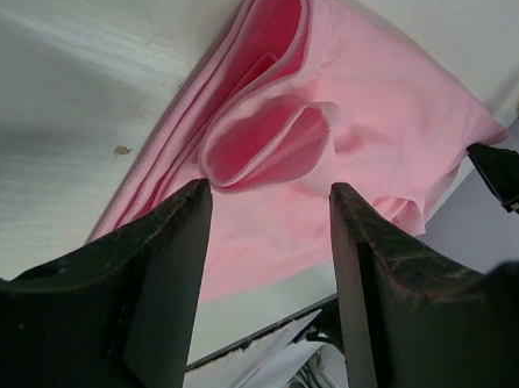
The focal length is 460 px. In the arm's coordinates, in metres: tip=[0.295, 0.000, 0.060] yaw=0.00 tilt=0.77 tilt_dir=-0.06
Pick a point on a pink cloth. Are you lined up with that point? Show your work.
Pink cloth: at (381, 113)
Going straight down, the gripper lands at: (205, 132)
Error right in the picture ≈ 0.127 m
Error up in the picture ≈ -0.096 m (as if seen from straight overhead; perspective puts the point's pixel above the landing spot)
Picture right, in the arm's axes = (cos(yaw), sin(yaw)) = (cos(0.00), sin(0.00)) = (1.000, 0.000)
Picture up, in the arm's axes = (-sin(yaw), cos(yaw)) = (0.000, 1.000)
Move = error right * picture right + error up * picture up = 0.127 * (1.000, 0.000) + (-0.096) * (0.000, 1.000) = (0.127, -0.096) m
Target = tip + move = (0.295, 0.000) + (0.127, -0.096) = (0.422, -0.096) m
Length of the move = sqrt(0.127^2 + (-0.096)^2) = 0.159 m
Lined up (within 0.02 m)? 0.159 >= 0.02, so no
